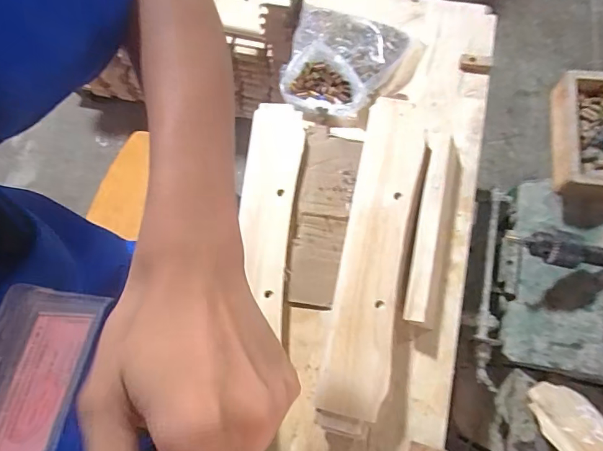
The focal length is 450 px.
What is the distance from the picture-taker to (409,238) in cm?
63.0

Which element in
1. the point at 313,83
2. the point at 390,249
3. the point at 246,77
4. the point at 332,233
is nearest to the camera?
the point at 390,249

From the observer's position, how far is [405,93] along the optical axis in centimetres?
77.4

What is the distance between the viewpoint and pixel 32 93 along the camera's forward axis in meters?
0.245

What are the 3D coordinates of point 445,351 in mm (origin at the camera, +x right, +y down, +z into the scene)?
(206, 181, 640)

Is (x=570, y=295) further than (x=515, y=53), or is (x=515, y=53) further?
(x=515, y=53)

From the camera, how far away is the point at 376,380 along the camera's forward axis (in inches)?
22.08

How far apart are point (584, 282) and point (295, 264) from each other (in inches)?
17.60

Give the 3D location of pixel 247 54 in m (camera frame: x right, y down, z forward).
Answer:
(-0.144, -0.460, 1.196)

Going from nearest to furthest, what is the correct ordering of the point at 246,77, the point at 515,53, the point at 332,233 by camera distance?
the point at 332,233 → the point at 246,77 → the point at 515,53

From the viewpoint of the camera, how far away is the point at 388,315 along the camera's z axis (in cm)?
59.3

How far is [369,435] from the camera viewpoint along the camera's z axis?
1.965ft

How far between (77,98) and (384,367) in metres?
1.528

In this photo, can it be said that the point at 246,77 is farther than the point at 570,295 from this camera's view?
Yes

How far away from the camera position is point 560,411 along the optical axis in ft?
2.206

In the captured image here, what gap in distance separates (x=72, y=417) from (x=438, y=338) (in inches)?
19.81

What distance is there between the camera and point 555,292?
709 millimetres

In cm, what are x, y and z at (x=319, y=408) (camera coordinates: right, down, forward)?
(2.2, 23.3, 56.7)

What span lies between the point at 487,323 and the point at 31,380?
2.166 feet

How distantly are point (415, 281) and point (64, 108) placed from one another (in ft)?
4.928

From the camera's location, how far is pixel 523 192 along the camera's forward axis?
0.807 m

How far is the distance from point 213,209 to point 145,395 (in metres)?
0.085

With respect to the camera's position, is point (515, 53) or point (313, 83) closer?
point (313, 83)
